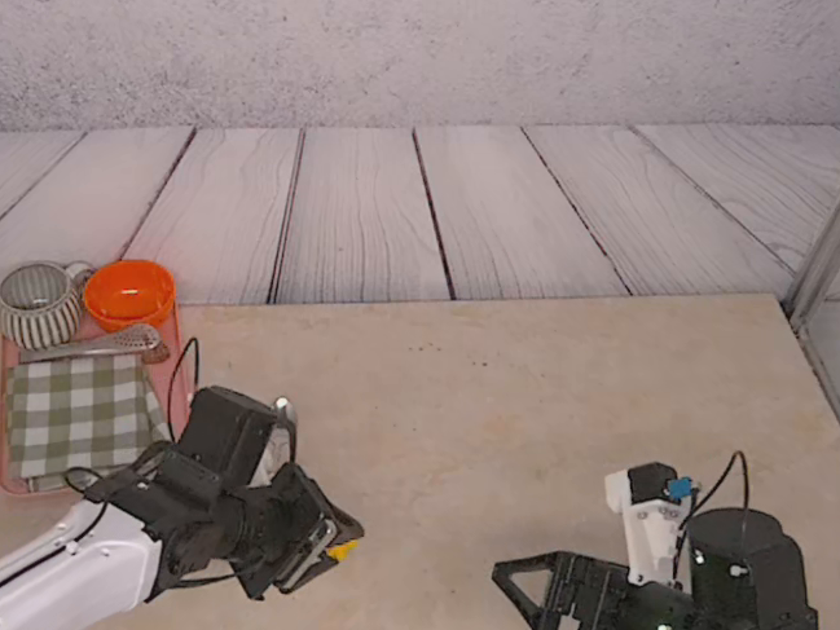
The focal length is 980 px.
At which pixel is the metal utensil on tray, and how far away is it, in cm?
(141, 343), 113.9 cm
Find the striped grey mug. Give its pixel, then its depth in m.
(34, 299), 1.227 m
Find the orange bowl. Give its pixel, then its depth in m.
(124, 296), 1.206 m
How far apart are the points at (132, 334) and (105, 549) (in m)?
0.581
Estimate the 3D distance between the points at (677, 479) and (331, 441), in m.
0.442
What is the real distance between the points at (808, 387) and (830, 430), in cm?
6.9
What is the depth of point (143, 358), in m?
1.170
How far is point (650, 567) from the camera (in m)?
0.724
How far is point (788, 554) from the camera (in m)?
0.603
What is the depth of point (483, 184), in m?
1.147
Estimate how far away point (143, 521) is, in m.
0.625
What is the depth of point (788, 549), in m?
0.604
